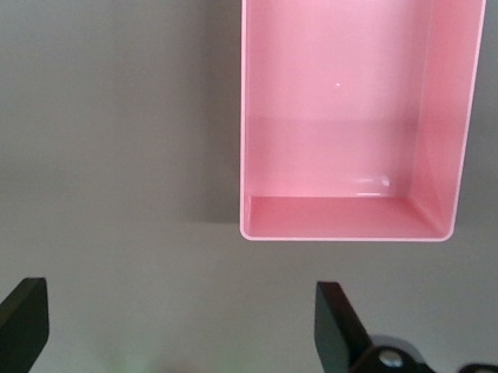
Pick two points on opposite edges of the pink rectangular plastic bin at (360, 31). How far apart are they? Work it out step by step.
True size: about 25.5 cm
Edge pixels: (243, 89), (472, 91)
Size in pixels = sqrt((472 - 243)^2 + (91 - 89)^2) = 229 px
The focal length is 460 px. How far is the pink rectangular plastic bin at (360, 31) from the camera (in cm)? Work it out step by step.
Distance from the camera = focal length * true size / size in pixels = 460 * 25.5 / 229 = 51.2 cm
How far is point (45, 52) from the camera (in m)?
0.572
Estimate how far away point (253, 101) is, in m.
0.578
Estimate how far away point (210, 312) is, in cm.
66.3
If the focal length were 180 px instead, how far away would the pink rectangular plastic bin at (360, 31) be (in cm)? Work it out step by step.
Distance from the camera = focal length * true size / size in pixels = 180 * 25.5 / 229 = 20.0 cm
